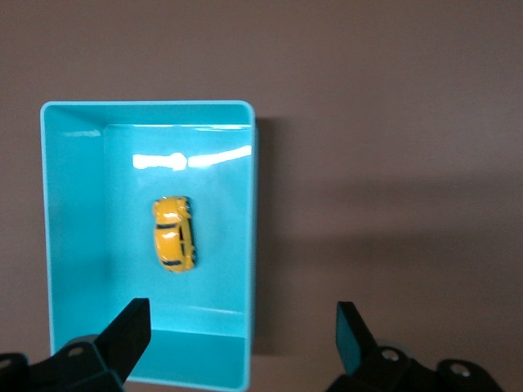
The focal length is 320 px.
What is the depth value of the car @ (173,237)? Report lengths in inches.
roughly 16.4 in

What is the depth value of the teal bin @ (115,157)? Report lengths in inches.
roughly 17.7 in

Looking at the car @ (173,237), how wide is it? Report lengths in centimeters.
roughly 4.8 cm

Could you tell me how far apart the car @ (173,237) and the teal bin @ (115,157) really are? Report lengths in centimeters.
roughly 14.8 cm

